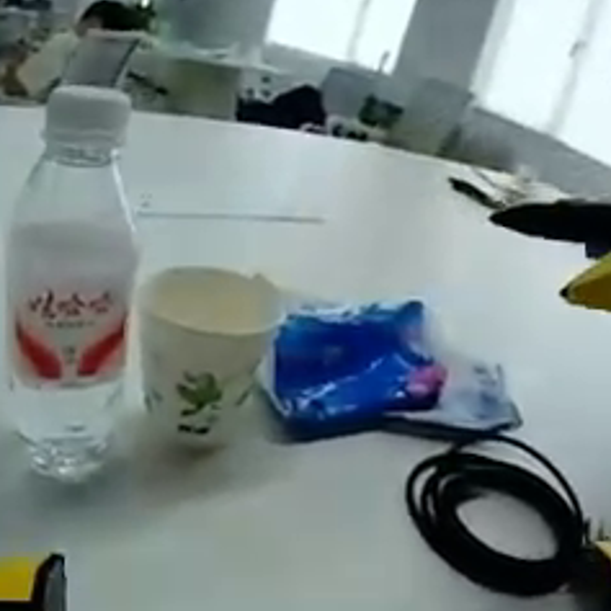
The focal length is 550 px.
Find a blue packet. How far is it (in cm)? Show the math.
Position in the image: (349, 362)
Opposite edges: (347, 307), (362, 429)
Size in pixels = sqrt((362 - 347)**2 + (429 - 307)**2) = 123 px
Real size ~ 8.3 cm
Distance = focal length * real size / size in pixels = 550 * 8.3 / 123 = 37.1 cm
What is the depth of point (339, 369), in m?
0.354
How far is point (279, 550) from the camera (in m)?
0.246
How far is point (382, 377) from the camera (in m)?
0.366
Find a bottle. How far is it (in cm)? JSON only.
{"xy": [76, 256], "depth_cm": 18.9}
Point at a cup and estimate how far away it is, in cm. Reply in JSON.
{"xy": [189, 372], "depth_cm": 25.5}
